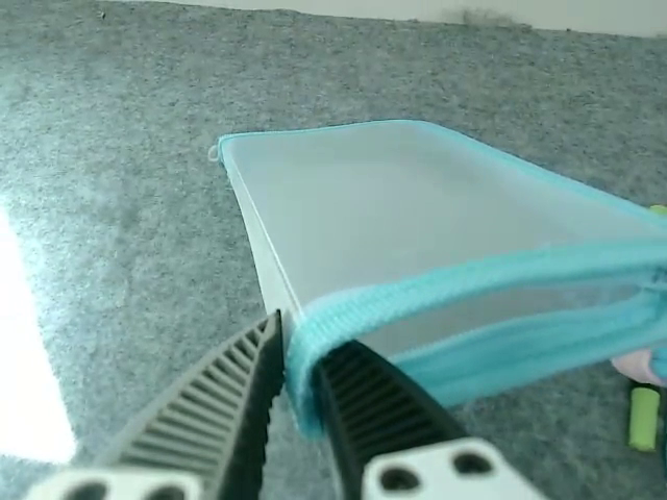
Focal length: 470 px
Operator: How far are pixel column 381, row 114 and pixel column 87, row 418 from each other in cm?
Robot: About 25.0 cm.
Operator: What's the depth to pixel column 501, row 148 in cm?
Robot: About 30.8 cm.
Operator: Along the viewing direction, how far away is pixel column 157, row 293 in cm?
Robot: About 24.3 cm.
